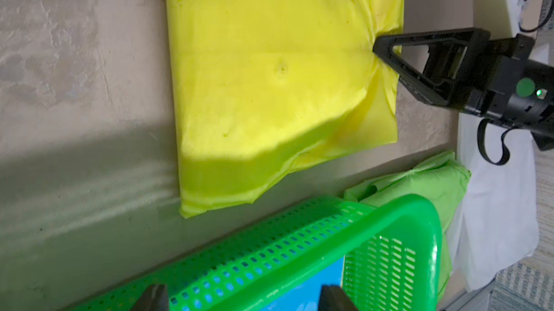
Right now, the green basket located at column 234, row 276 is 10.1 cm from the gripper tips.
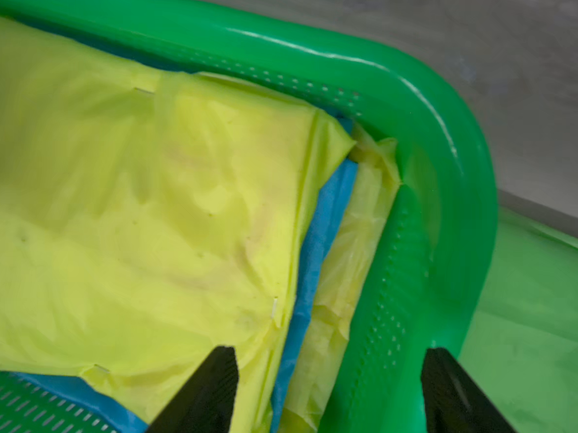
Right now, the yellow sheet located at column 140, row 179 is 13.6 cm from the gripper tips.
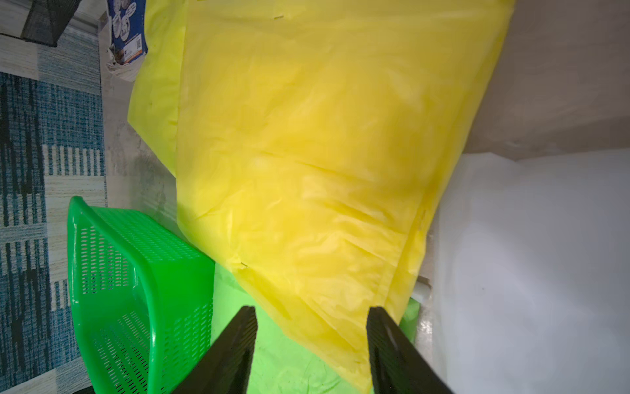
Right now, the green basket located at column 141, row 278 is 21.5 cm from the gripper tips.
